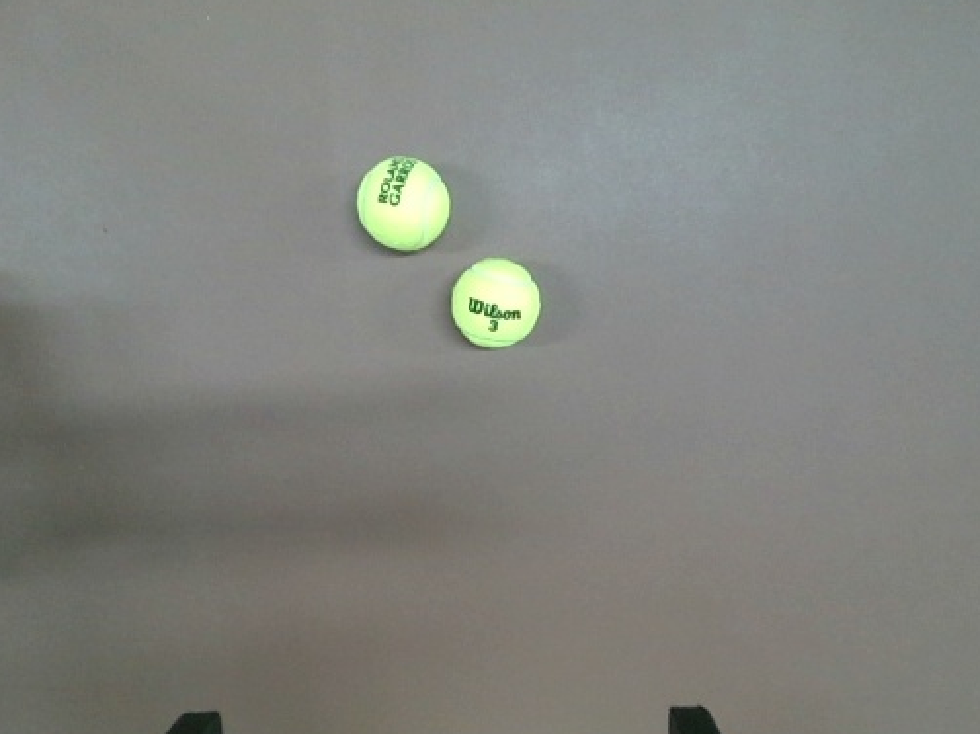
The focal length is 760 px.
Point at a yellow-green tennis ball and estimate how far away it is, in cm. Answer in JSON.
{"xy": [403, 194], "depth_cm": 53.3}
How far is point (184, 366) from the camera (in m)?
0.628
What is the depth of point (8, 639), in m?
0.689
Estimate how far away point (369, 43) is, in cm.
57.0
